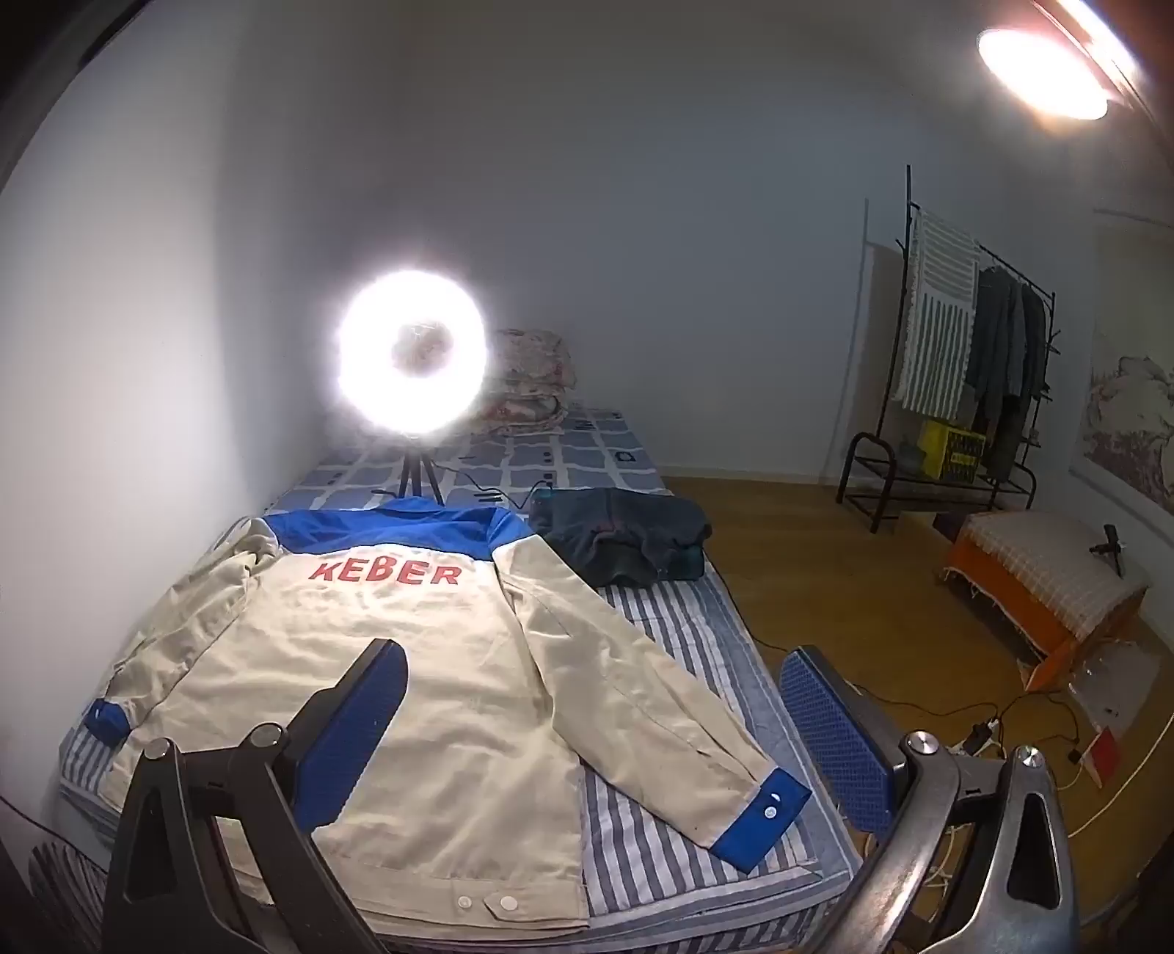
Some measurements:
width (the folded dark garment at (x=624, y=544)): 0.3 m
the folded dark garment at (x=624, y=544) vs the clothes rack at (x=954, y=382) closest: The folded dark garment
